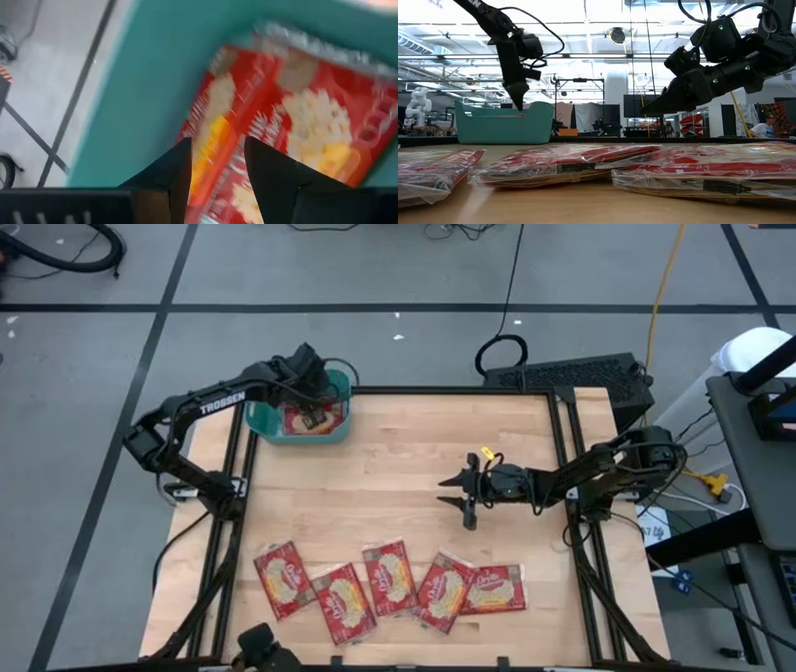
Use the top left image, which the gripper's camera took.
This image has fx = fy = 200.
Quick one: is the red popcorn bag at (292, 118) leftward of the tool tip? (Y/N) N
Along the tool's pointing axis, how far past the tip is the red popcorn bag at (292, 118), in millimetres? 30
